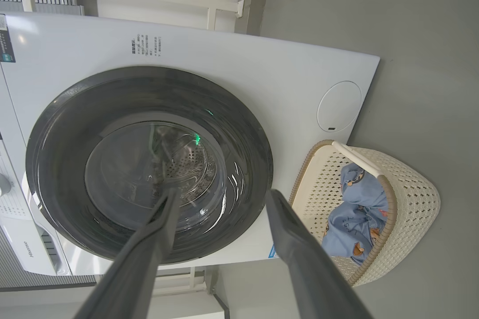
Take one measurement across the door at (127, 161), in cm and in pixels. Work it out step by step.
Physical span ≈ 43.3 cm
Edge pixels: (26, 153), (272, 174)
Span in pixels = √((272 − 26)² + (174 − 153)²) = 247 px
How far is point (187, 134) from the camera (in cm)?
45.3
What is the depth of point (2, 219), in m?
0.439
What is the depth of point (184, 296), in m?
1.499
